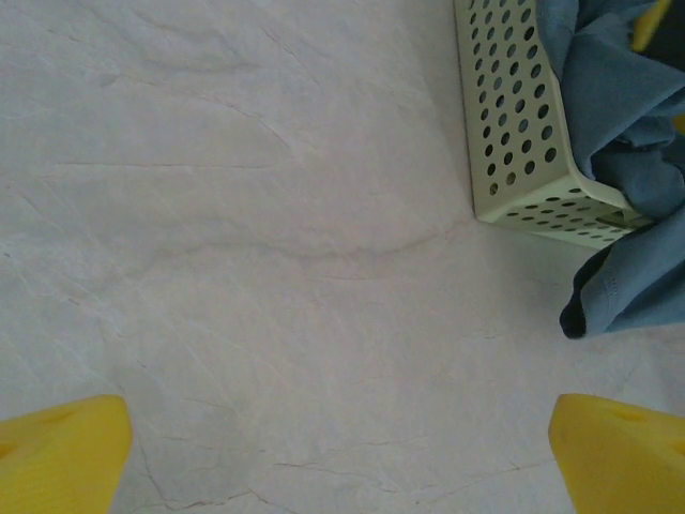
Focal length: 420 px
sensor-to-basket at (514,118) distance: 27.0 centimeters.
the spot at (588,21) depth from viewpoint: 26.0 centimeters.
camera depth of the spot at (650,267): 23.4 centimeters.
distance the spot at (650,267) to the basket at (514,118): 11.9 centimeters.
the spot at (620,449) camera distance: 7.2 centimeters.
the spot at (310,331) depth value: 22.3 centimeters.
